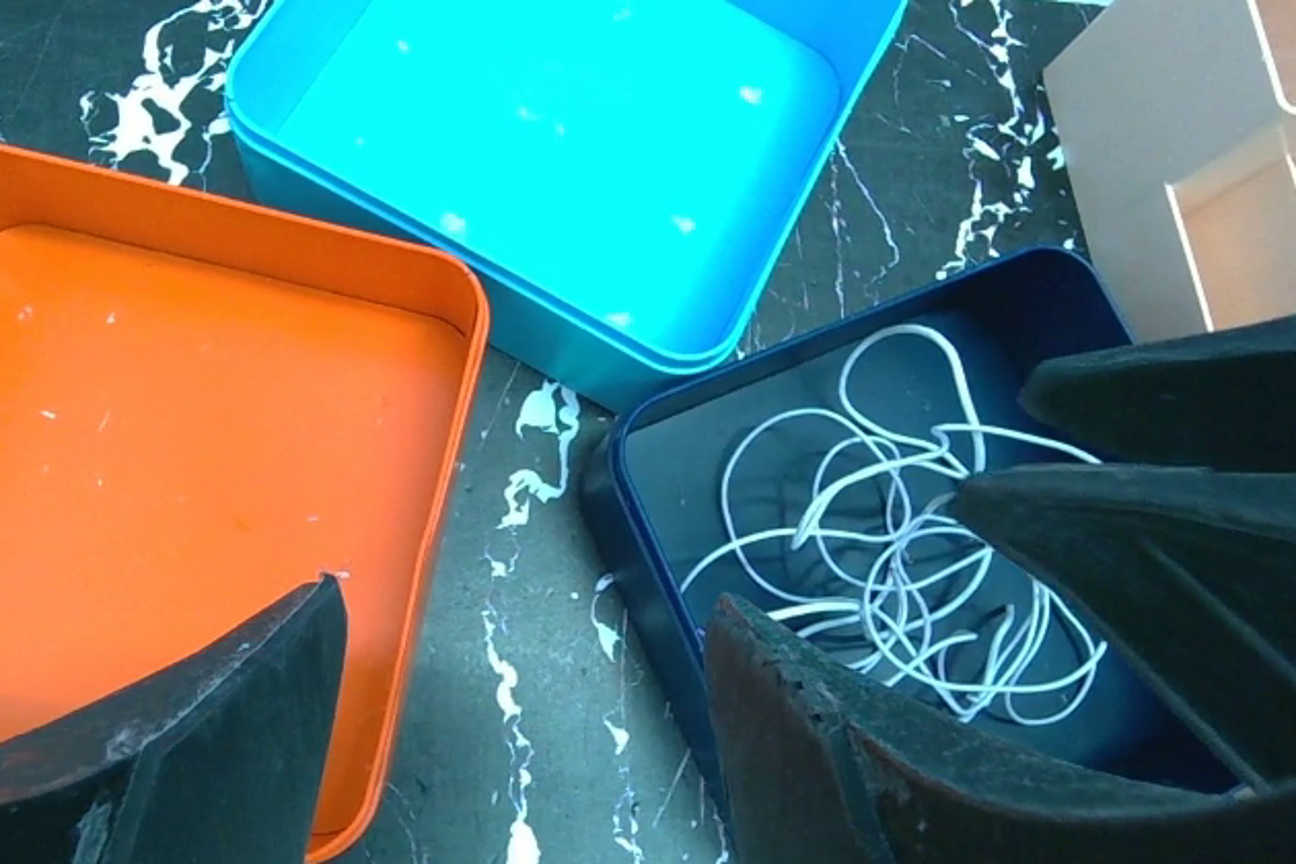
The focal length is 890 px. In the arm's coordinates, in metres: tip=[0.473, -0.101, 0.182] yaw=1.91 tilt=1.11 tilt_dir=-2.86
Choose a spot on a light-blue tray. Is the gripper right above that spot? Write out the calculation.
Light-blue tray: at (581, 138)
Spot straight below the gripper: (463, 660)
Offset right in the picture ≈ 0.041 m
Offset up in the picture ≈ 0.202 m
Picture right, in the arm's axes = (cos(yaw), sin(yaw)) = (cos(1.91), sin(1.91)) = (-0.333, 0.943)
Picture up, in the arm's axes = (-sin(yaw), cos(yaw)) = (-0.943, -0.333)
Move = offset right × picture right + offset up × picture up = 0.041 × (-0.333, 0.943) + 0.202 × (-0.943, -0.333) = (-0.204, -0.029) m
New position = tip + move = (0.473, -0.101) + (-0.204, -0.029) = (0.269, -0.130) m
Length of the move = √((-0.204)² + (-0.029)²) = 0.206 m
Lined up (within 0.02 m)? 0.206 ≥ 0.02, so no
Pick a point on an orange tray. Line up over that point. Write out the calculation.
Orange tray: at (132, 389)
Spot straight below the gripper: (463, 660)
Offset right in the picture ≈ -0.117 m
Offset up in the picture ≈ 0.091 m
Picture right, in the arm's axes = (cos(yaw), sin(yaw)) = (cos(1.91), sin(1.91)) = (-0.333, 0.943)
Picture up, in the arm's axes = (-sin(yaw), cos(yaw)) = (-0.943, -0.333)
Move = offset right × picture right + offset up × picture up = -0.117 × (-0.333, 0.943) + 0.091 × (-0.943, -0.333) = (-0.047, -0.141) m
New position = tip + move = (0.473, -0.101) + (-0.047, -0.141) = (0.426, -0.242) m
Length of the move = √((-0.047)² + (-0.141)²) = 0.149 m
Lined up to begin with (within 0.02 m)? 0.149 ≥ 0.02, so no
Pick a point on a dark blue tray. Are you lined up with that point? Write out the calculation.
Dark blue tray: at (1023, 309)
Spot straight below the gripper: (463, 660)
Offset right in the picture ≈ 0.206 m
Offset up in the picture ≈ 0.129 m
Picture right, in the arm's axes = (cos(yaw), sin(yaw)) = (cos(1.91), sin(1.91)) = (-0.333, 0.943)
Picture up, in the arm's axes = (-sin(yaw), cos(yaw)) = (-0.943, -0.333)
Move = offset right × picture right + offset up × picture up = 0.206 × (-0.333, 0.943) + 0.129 × (-0.943, -0.333) = (-0.190, 0.151) m
New position = tip + move = (0.473, -0.101) + (-0.190, 0.151) = (0.283, 0.050) m
Length of the move = √((-0.190)² + 0.151²) = 0.243 m
Lined up (within 0.02 m)? 0.243 ≥ 0.02, so no
